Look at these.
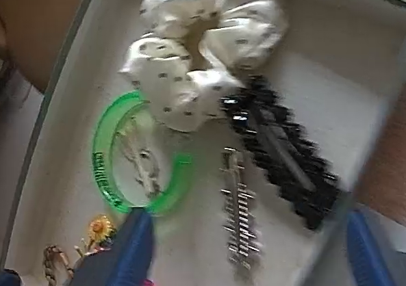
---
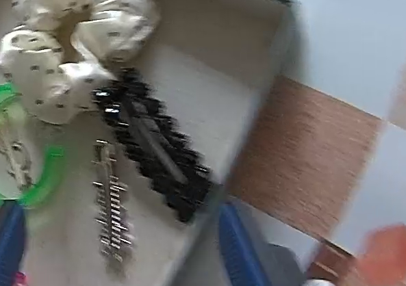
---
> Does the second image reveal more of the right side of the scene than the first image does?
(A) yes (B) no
(A) yes
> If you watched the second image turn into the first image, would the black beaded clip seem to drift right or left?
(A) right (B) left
(A) right
